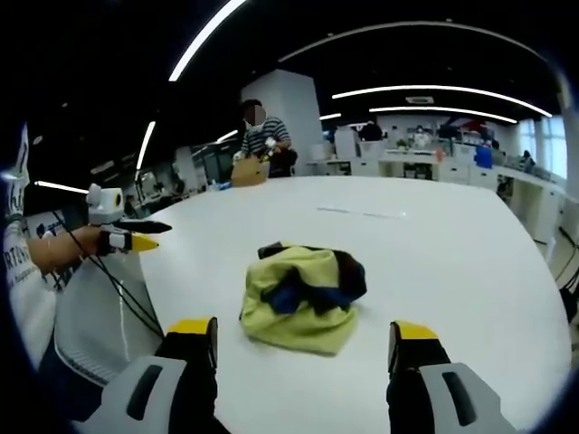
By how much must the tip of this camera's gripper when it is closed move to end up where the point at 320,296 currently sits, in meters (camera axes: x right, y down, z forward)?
(0.014, 0.019, 0.089)

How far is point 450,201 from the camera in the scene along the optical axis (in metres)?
0.525

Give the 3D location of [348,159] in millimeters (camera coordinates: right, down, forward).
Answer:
(661, -984, 2383)

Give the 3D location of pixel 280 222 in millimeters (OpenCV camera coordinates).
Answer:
(-60, -31, 591)

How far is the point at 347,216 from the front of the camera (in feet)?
1.792

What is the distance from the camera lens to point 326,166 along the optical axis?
3.294m

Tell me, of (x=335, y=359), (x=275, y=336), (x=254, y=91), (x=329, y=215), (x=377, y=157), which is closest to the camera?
(x=335, y=359)

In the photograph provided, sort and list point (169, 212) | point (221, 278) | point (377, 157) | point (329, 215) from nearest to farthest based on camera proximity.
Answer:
point (221, 278), point (329, 215), point (169, 212), point (377, 157)

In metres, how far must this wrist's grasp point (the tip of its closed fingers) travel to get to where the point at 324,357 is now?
0.104

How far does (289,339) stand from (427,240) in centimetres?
34.1

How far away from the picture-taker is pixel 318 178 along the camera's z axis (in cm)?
121.2

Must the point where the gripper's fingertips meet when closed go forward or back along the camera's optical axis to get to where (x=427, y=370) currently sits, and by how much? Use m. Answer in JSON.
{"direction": "back", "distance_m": 0.080}

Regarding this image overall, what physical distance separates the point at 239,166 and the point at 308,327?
1.571m

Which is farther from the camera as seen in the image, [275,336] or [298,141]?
[298,141]

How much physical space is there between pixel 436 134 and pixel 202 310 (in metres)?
6.109

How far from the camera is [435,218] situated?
1.416 ft

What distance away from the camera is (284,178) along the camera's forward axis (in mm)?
1465

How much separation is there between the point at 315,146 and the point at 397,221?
2615 mm

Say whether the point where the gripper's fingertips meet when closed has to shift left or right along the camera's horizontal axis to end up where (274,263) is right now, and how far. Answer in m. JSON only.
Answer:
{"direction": "left", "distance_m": 0.041}

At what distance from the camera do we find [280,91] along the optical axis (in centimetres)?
256.4

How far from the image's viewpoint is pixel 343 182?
0.993m

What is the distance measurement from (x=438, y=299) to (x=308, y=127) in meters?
3.571

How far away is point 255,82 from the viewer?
271.5 centimetres

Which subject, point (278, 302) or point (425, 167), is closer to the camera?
point (278, 302)

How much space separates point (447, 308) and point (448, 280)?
0.063 meters

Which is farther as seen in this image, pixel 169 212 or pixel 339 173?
pixel 339 173

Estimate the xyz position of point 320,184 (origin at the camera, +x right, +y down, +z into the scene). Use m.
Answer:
(0.116, -0.262, 1.021)
